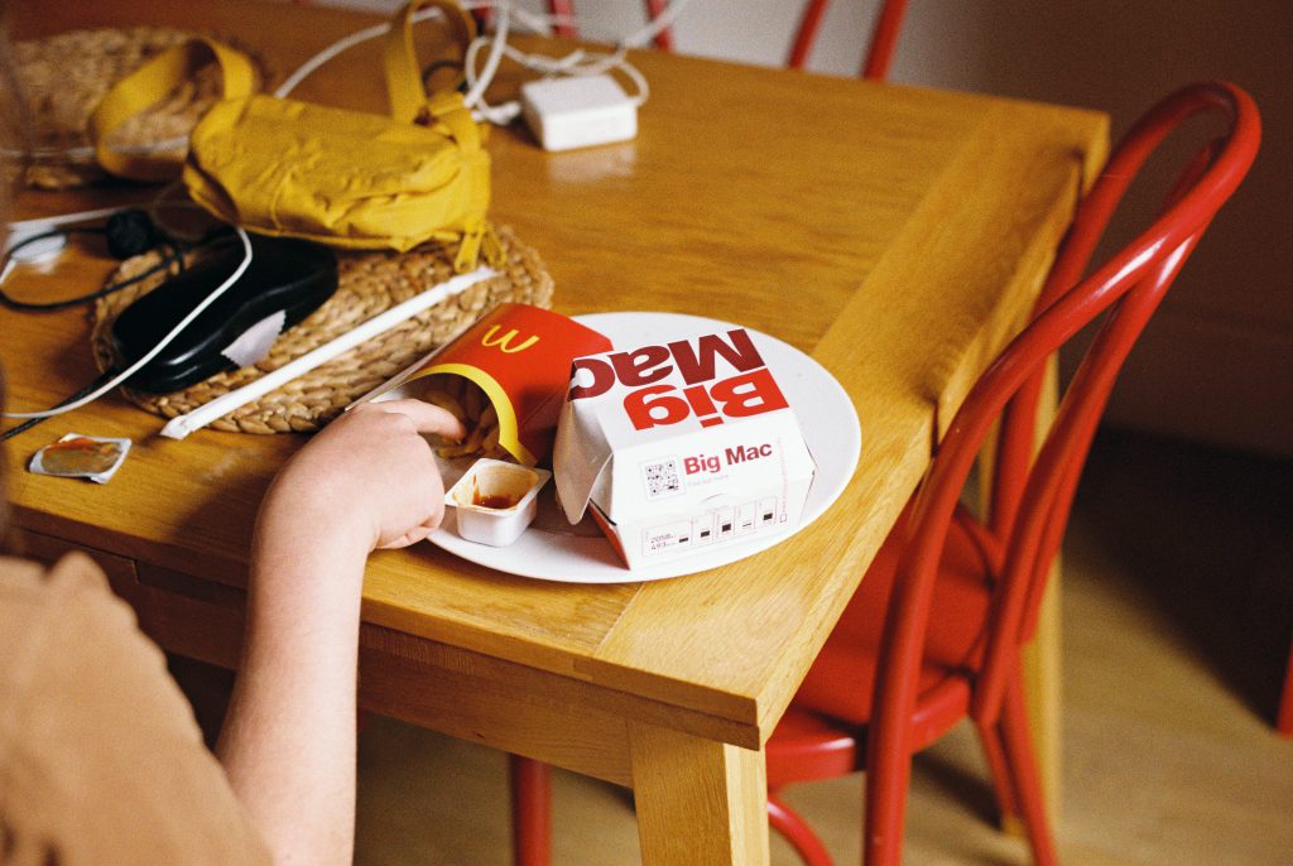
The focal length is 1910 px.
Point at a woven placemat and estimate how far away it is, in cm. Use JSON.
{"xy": [335, 320], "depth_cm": 124.0}
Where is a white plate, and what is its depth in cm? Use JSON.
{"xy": [585, 538], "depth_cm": 104.3}
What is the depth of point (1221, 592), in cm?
202.3
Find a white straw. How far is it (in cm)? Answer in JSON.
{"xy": [322, 354], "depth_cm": 119.6}
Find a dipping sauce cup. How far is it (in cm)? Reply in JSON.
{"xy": [496, 500], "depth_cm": 106.0}
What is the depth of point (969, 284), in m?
1.290
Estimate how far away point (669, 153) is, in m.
1.504
